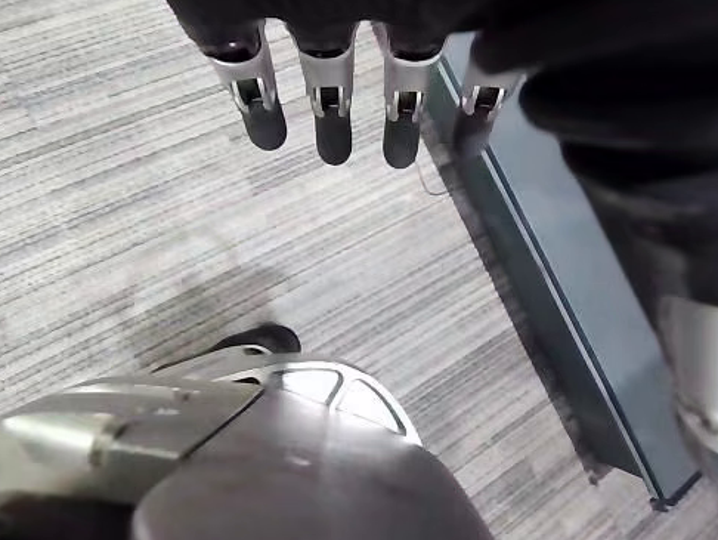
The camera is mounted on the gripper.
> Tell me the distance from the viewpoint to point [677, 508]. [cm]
72.2
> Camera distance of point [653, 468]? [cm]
55.1
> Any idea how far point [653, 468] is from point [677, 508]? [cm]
27.2
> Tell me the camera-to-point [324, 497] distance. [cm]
11.8
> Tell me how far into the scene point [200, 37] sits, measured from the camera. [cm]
9.7
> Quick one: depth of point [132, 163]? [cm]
57.6
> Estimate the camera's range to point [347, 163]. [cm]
63.8
